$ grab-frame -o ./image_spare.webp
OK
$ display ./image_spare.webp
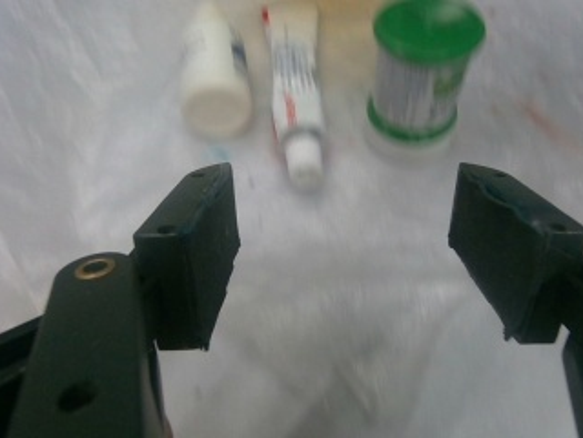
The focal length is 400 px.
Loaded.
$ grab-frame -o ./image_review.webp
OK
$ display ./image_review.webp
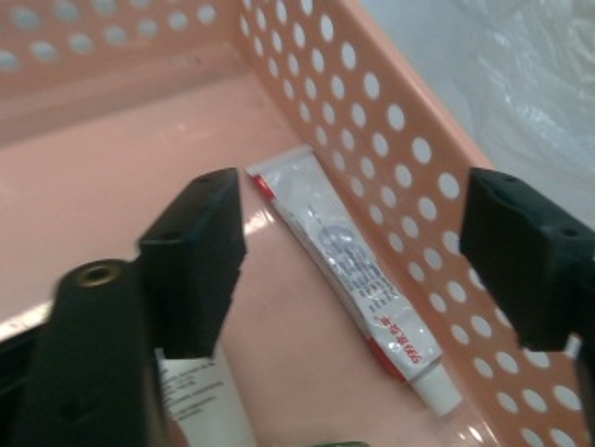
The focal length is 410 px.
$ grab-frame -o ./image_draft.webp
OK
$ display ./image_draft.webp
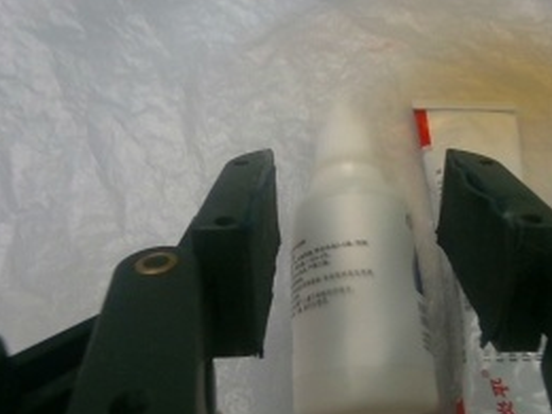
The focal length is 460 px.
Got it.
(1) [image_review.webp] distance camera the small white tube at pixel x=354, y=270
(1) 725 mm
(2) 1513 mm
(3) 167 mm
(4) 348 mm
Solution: (3) 167 mm
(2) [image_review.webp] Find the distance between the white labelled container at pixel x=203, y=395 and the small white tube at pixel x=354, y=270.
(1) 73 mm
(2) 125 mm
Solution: (1) 73 mm
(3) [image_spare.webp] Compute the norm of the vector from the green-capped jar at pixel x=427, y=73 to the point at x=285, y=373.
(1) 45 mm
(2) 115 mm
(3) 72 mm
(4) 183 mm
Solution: (2) 115 mm
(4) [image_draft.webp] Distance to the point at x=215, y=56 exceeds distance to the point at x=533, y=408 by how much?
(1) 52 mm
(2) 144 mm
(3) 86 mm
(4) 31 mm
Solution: (3) 86 mm
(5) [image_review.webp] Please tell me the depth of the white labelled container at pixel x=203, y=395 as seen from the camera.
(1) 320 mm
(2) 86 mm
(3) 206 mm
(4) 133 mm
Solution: (4) 133 mm
